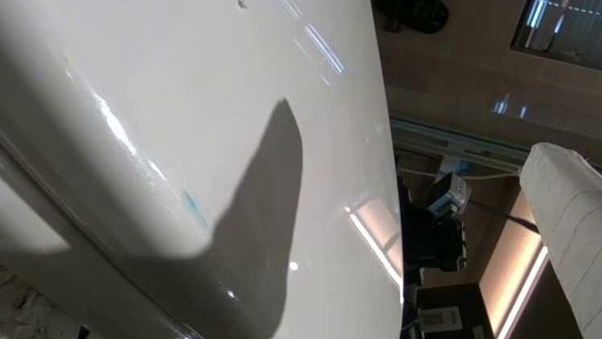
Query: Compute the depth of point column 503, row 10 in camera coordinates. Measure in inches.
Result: Approximately 65.1 in.
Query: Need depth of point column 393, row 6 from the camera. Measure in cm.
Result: It's roughly 169.6 cm from the lens.
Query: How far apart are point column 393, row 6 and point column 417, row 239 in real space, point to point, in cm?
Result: ~122.9 cm
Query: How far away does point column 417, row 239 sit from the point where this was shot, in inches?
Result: 24.9 in from the camera.
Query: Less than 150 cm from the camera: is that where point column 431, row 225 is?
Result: yes
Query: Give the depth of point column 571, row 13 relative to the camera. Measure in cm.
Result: 162.6 cm, roughly.
